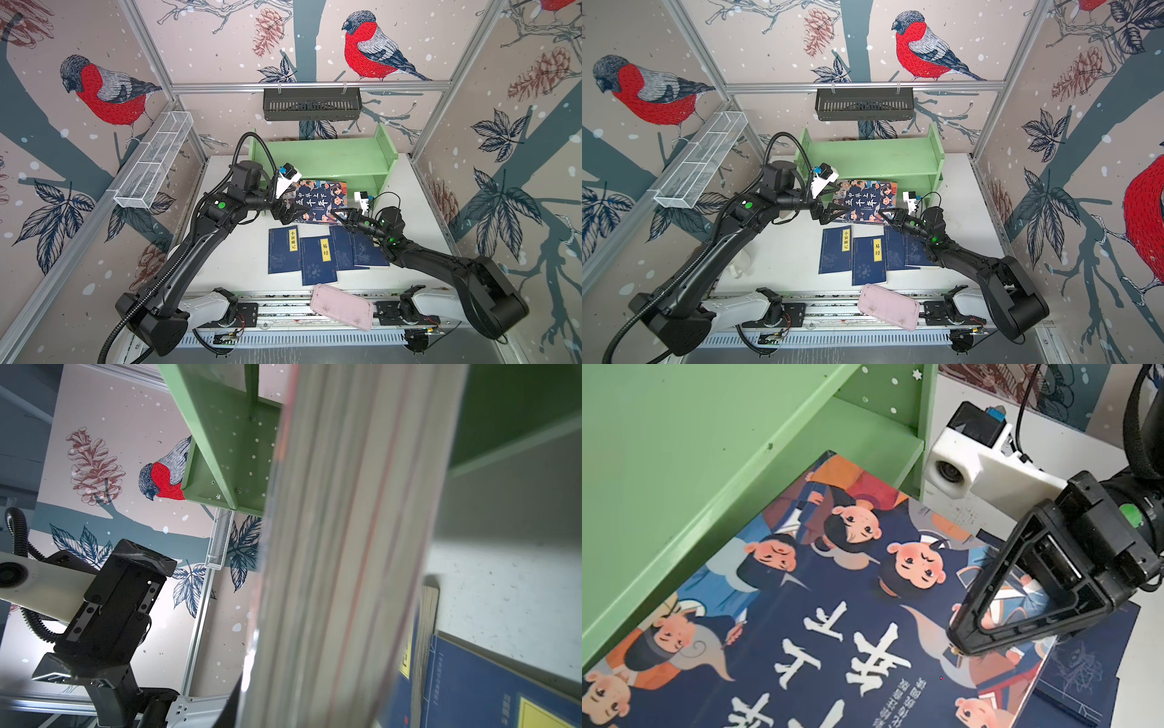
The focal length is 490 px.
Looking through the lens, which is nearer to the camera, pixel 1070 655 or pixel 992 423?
pixel 992 423

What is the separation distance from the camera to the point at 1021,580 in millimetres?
268

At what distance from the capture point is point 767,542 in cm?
28.1

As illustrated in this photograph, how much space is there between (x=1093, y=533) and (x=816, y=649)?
154 millimetres

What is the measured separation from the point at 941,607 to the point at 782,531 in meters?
0.097

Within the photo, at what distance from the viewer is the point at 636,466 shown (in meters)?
0.221

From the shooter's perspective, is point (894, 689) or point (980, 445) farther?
point (980, 445)

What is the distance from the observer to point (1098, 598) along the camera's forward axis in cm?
24.4

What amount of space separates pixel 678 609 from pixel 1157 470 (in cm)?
27.3

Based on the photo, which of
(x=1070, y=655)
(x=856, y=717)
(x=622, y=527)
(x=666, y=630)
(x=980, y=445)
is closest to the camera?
(x=622, y=527)

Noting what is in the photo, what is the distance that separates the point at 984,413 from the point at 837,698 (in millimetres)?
183

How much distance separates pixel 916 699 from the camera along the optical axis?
0.237m

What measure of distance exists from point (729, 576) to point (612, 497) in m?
0.073

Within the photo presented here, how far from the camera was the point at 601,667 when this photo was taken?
24.3 cm

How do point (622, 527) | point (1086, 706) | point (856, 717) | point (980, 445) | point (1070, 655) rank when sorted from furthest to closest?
point (1070, 655) → point (1086, 706) → point (980, 445) → point (856, 717) → point (622, 527)

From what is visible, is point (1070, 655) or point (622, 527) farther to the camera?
point (1070, 655)

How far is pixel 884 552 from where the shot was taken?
277 mm

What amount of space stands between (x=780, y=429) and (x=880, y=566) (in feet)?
0.277

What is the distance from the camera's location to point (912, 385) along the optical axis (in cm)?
44.0

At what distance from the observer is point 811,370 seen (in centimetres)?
26.4

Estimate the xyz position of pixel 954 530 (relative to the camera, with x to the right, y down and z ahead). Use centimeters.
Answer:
(4.9, -0.8, 28.4)

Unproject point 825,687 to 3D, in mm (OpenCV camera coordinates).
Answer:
(-21, 64, 240)

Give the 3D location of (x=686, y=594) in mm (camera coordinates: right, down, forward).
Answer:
(-91, 24, 264)
